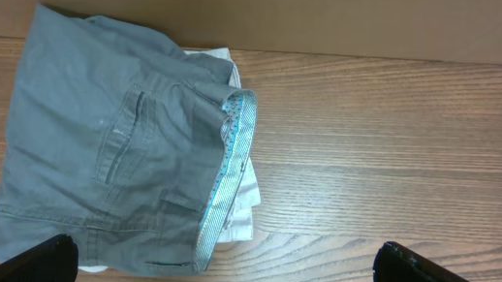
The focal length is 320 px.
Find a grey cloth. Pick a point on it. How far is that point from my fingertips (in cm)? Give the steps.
Where the fingertips would meet: at (224, 252), depth ~ 9.5 cm
Grey cloth: at (131, 122), depth ~ 35.8 cm
Forward = object depth - fingertip depth = 35.8 - 9.5 = 26.3 cm
Right of the fingertips ~ -10.9 cm
Down from the fingertips ~ -5.5 cm
Distance = sqrt(forward**2 + right**2 + down**2) = sqrt(26.3**2 + (-10.9)**2 + (-5.5)**2) = 29.0 cm
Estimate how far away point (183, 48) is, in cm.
45.3
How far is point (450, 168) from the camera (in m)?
0.42
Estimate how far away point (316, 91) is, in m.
0.45
